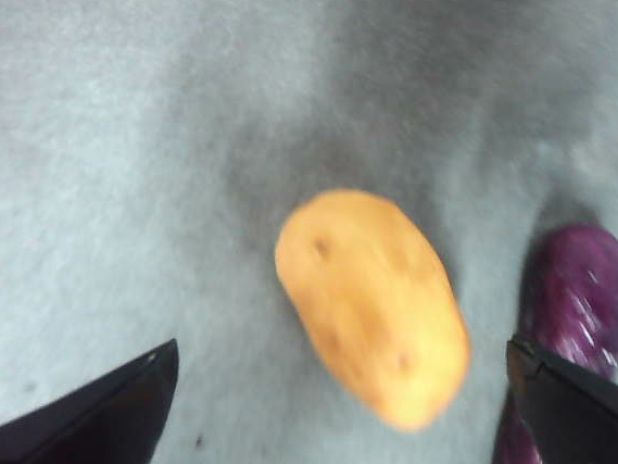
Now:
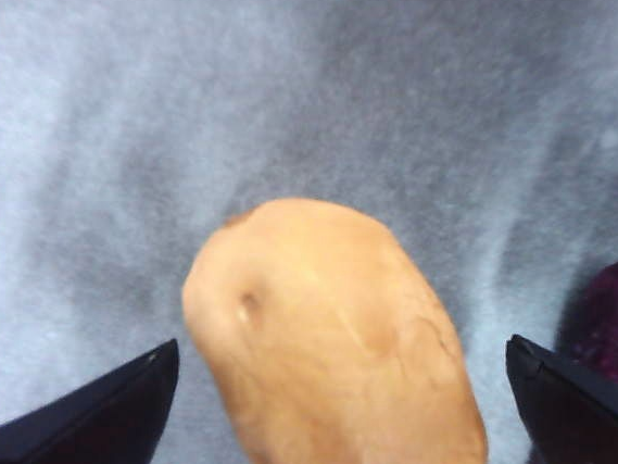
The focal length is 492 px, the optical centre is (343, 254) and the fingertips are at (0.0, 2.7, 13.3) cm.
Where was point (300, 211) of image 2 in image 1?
[345, 197]
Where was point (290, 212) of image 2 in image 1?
[339, 198]
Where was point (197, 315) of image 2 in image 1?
[288, 260]
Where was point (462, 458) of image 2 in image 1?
[452, 339]
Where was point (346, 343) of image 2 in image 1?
[379, 264]
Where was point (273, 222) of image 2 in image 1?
[330, 203]
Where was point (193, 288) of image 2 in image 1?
[284, 246]
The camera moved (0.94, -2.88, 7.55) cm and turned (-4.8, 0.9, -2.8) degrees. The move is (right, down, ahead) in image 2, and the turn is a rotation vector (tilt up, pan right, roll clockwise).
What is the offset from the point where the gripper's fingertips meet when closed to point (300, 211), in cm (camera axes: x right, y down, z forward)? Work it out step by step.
Match in image 1: (345, 197)
Lens distortion: small
Corrected for the turn = (345, 197) rotated by (4.8, -0.9, 2.8) degrees = (341, 155)
Disparity in y = 155 − 211 = -56 px
Pixels from centre = 155 − 254 = -99 px
Depth = (focal length × move down − pixels from centre × move ahead) ÷ disparity = (492 × (-2.88) − (-99) × 7.55) ÷ (-56) = (-1416.96 − (-747.45)) ÷ (-56) = -669.51 ÷ (-56) = 12.0 cm
Right of the camera = (x − centre x) × depth ÷ focal length = (300 − 343) × 12.0 ÷ 492 = -1.0 cm
Down from the camera = (y − centre y) × depth ÷ focal length = (211 − 254) × 12.0 ÷ 492 = -1.0 cm
From the fingertips = (right, down, depth) − fingertips = (-1.0, -1.0, 12.0) − (0.0, 2.7, 13.3) = (-1.0, -3.7, -1.3) cm
Is that point where the fingertips would close? no
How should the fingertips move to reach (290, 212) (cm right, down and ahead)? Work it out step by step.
Match in image 1: (339, 198)
Lens distortion: small
Corrected for the turn = (339, 198) rotated by (4.8, -0.9, 2.8) degrees = (335, 155)
Disparity in y = 155 − 212 = -57 px
Pixels from centre = 155 − 254 = -99 px
Depth = (focal length × move down − pixels from centre × move ahead) ÷ disparity = (492 × (-2.88) − (-99) × 7.55) ÷ (-57) = (-1416.96 − (-747.45)) ÷ (-57) = -669.51 ÷ (-57) = 11.7 cm
Right of the camera = (x − centre x) × depth ÷ focal length = (290 − 343) × 11.7 ÷ 492 = -1.3 cm
Down from the camera = (y − centre y) × depth ÷ focal length = (212 − 254) × 11.7 ÷ 492 = -1.0 cm
From the fingertips = (right, down, depth) − fingertips = (-1.3, -1.0, 11.7) − (0.0, 2.7, 13.3) = (-1.3, -3.7, -1.6) cm
Is that point where the fingertips would close? no
